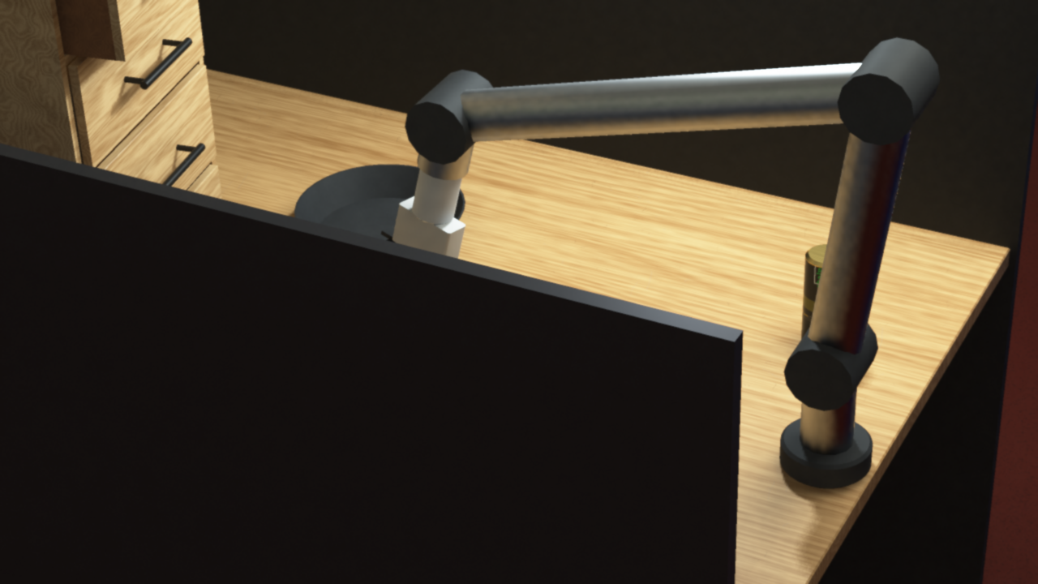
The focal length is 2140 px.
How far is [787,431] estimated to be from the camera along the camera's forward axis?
2.54 metres

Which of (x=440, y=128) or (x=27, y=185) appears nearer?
(x=27, y=185)

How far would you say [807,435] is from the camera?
2.50m

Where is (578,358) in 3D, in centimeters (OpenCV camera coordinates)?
(5.6, 6.3, 199.8)

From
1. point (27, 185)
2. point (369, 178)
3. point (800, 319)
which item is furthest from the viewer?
point (369, 178)

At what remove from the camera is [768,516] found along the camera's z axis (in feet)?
8.10

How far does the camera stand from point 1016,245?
293.2cm

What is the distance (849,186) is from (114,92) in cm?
89.8

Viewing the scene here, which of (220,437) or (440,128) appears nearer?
(220,437)

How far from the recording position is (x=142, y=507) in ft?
7.93

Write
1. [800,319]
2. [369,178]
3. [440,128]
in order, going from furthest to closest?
[369,178] → [800,319] → [440,128]

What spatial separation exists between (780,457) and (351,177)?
85.9 centimetres

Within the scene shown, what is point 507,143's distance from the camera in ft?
10.60

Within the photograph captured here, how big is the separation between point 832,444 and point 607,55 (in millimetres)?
825

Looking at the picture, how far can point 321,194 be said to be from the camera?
3060mm

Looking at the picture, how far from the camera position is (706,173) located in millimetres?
3114

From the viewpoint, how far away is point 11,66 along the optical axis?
2494 millimetres

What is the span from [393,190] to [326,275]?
1.01 m

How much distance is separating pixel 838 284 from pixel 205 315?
0.70 metres

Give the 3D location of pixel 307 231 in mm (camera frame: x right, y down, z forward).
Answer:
(-206, -59, 2083)

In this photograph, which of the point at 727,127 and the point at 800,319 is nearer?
the point at 727,127

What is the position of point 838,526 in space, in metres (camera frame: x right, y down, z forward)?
(0.366, 0.268, 2.449)

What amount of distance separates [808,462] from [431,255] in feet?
2.17
